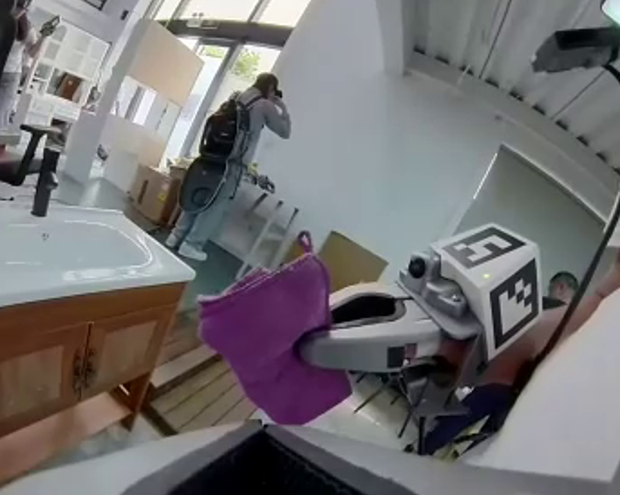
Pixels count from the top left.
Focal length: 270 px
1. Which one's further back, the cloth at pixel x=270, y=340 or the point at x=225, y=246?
point at x=225, y=246
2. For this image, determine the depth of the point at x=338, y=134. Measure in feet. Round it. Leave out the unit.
9
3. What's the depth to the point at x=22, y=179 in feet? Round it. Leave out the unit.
3
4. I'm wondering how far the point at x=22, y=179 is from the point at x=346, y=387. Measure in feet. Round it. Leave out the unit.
5
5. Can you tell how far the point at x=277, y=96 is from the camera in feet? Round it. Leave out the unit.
7
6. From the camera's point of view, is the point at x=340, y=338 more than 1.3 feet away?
No.
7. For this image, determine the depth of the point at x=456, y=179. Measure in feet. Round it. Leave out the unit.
8
